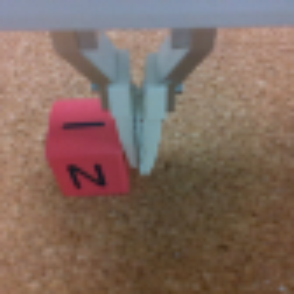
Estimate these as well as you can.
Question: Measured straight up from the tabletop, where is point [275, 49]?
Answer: Its height is 0 mm.

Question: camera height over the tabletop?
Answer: The camera is at 166 mm.

